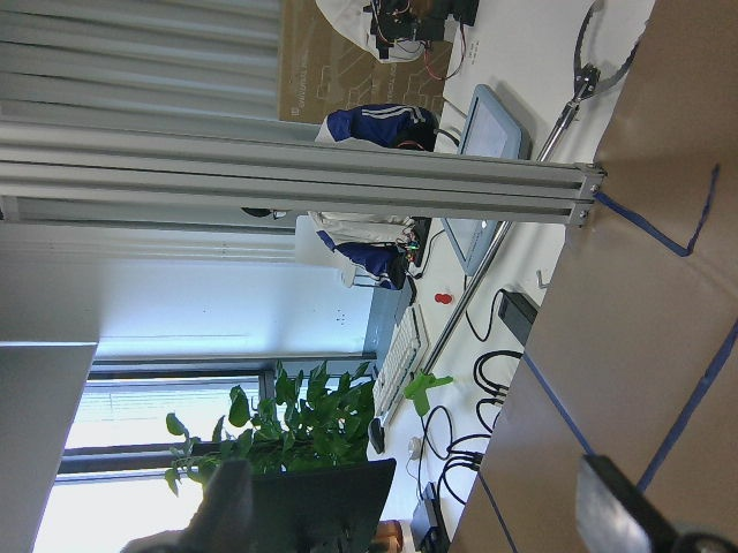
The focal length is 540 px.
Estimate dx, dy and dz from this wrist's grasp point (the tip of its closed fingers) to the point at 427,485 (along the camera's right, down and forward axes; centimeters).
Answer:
(11.8, 43.1, 109.2)

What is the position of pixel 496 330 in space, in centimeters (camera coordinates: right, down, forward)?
(22.1, 9.5, 94.9)

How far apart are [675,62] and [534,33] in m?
0.416

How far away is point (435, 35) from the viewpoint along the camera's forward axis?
1.108 meters

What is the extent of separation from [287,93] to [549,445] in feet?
8.312

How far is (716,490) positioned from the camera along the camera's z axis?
17.24 inches

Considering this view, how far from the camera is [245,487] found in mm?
140

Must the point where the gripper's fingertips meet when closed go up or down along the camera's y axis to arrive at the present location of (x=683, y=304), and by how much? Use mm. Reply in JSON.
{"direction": "up", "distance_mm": 32}

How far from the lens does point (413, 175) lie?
1.728 feet

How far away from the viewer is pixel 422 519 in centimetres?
122.7

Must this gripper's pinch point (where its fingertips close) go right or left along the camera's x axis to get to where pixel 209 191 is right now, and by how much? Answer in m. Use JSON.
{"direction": "left", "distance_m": 0.160}

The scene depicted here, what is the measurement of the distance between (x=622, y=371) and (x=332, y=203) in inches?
13.36

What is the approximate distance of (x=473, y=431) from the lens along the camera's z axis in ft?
3.414

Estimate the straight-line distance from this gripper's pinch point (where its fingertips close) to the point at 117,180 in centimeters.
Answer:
41.1

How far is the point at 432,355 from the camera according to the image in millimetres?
1027

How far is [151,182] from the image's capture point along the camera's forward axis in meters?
0.475

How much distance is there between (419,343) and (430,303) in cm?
10.1

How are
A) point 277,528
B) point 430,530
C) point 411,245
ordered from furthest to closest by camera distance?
point 411,245, point 430,530, point 277,528

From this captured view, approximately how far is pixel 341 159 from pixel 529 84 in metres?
0.501

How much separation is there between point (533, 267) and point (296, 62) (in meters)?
2.287

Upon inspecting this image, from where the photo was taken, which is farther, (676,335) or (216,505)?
(676,335)

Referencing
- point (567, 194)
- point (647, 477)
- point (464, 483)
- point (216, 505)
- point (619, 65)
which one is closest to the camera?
point (216, 505)

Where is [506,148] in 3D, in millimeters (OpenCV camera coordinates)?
(218, -208, 866)

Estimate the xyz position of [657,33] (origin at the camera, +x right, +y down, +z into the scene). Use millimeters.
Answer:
(272, -231, 507)

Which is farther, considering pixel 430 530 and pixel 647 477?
pixel 430 530

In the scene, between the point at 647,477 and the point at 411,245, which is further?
the point at 411,245

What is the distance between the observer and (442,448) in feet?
3.871
